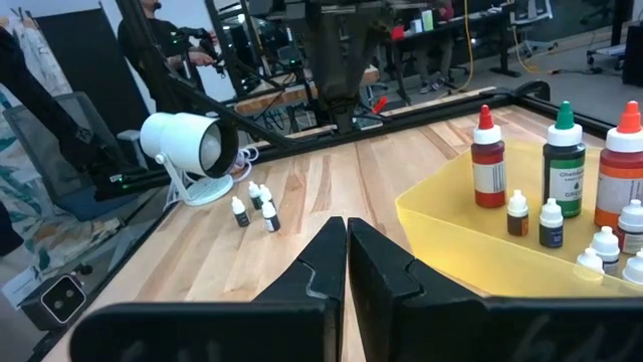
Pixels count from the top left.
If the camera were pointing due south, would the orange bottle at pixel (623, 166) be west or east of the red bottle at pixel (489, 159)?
west

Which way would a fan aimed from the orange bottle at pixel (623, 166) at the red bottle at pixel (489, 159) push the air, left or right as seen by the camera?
left

